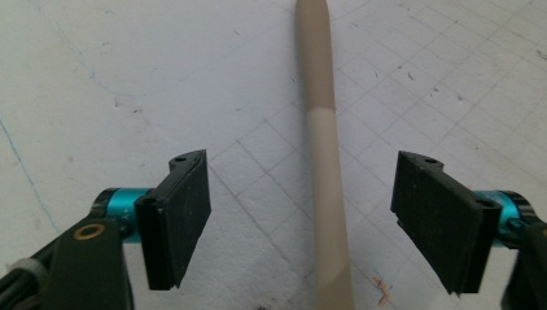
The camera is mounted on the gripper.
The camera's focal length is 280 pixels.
larger camera distance the spoon handle @ <325, 161> or point <491, 86> = Point <491, 86>
viewer distance to point <30, 16> = 19.5 centimetres
true distance point <512, 132> to the spoon handle @ <325, 161> = 10.5 centimetres
lens-to-point <200, 36> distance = 18.7 centimetres
point <512, 132> z distance from camera = 15.1 centimetres
